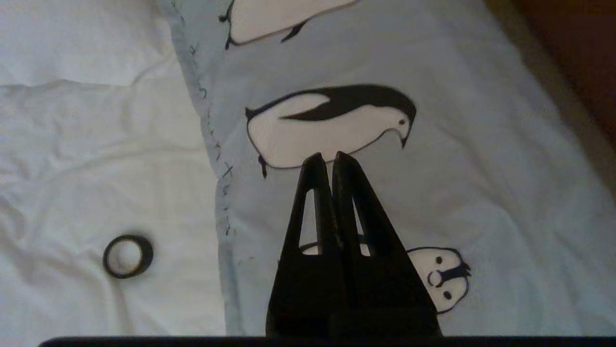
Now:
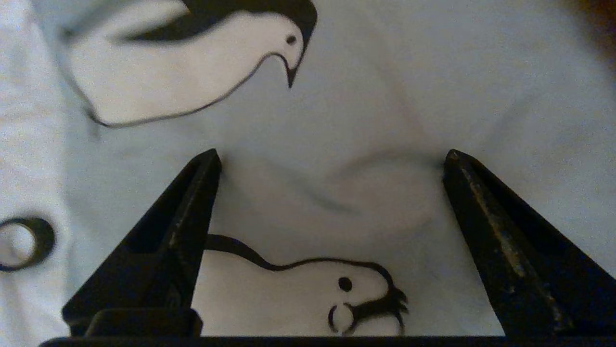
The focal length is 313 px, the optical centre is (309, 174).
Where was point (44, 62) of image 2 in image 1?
[146, 112]
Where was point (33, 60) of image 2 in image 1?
[137, 109]
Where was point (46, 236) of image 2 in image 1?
[147, 251]
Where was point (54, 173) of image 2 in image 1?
[153, 200]
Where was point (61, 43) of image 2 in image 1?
[246, 116]
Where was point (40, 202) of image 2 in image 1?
[142, 223]
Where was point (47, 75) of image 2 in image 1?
[147, 122]
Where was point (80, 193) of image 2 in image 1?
[173, 217]
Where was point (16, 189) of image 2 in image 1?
[123, 212]
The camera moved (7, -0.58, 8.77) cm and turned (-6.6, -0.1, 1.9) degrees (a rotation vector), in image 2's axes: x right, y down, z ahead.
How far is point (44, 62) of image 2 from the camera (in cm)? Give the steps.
Match in image 1: (146, 112)
Lens distortion: small
With the camera's turn undone = (146, 112) rotated by (6.6, 0.1, -1.9) degrees = (139, 79)
Shift in x = 139 - 44 = 95 px
Pixels from centre = 139 - 309 = -170 px
Depth = (focal length × move right - pixels from centre × move ahead) / shift = (313 × 7 - (-170) × 8.77) / 95 = (2191 - (-1490.9)) / 95 = 3681.9 / 95 = 38.8 cm
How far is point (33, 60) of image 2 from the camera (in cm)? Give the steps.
Match in image 1: (137, 109)
Lens distortion: small
With the camera's turn undone = (137, 109) rotated by (6.6, 0.1, -1.9) degrees = (130, 76)
Shift in x = 130 - 33 = 97 px
Pixels from centre = 130 - 309 = -179 px
Depth = (focal length × move right - pixels from centre × move ahead) / shift = (313 × 7 - (-179) × 8.77) / 97 = (2191 - (-1569.83)) / 97 = 3760.83 / 97 = 38.8 cm
